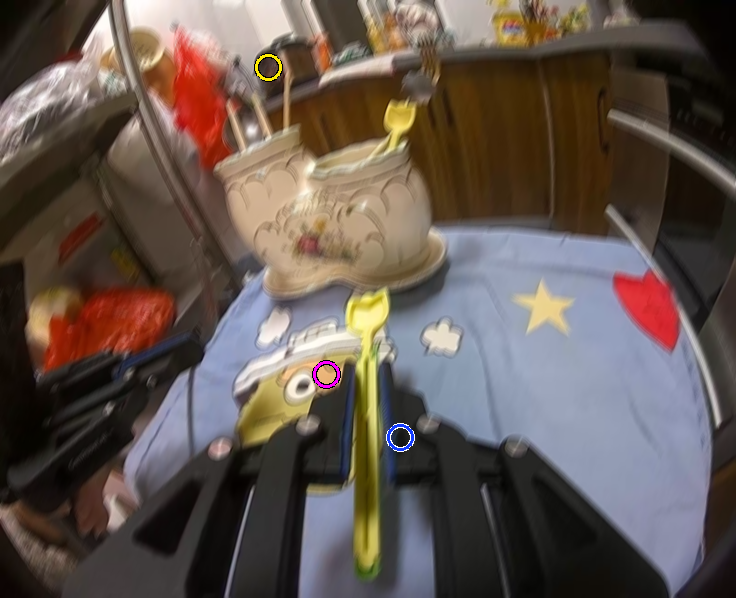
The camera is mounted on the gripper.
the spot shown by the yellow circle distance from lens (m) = 0.837
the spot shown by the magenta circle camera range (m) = 0.203
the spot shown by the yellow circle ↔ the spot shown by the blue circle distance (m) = 1.343
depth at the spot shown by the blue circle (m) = 0.076
